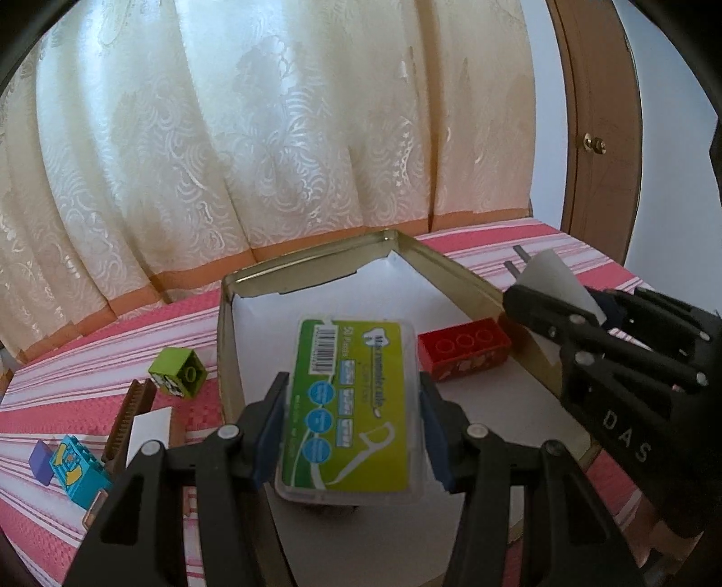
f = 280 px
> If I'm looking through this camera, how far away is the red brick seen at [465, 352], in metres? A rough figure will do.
0.18
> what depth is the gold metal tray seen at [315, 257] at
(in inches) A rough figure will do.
12
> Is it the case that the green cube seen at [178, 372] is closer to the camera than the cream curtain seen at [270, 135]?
Yes
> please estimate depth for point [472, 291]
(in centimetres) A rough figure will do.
22
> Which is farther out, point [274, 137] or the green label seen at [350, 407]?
point [274, 137]
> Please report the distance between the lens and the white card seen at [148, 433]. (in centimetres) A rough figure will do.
14
